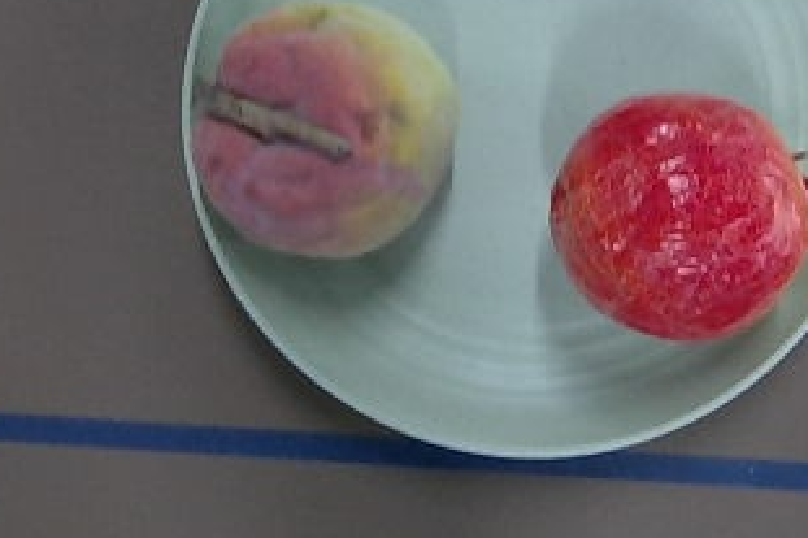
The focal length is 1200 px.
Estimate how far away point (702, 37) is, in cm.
41.3
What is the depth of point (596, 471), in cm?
41.6
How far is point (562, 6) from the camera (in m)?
0.415
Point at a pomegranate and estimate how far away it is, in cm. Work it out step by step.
Location: (679, 196)
Edges: (588, 127), (775, 300)
Span in the image = √((775 - 588)² + (300 - 127)²) = 255 px
True span ≈ 7.6 cm
Distance from the camera = focal length · true span / span in the image = 1200 · 7.6 / 255 = 35.8 cm
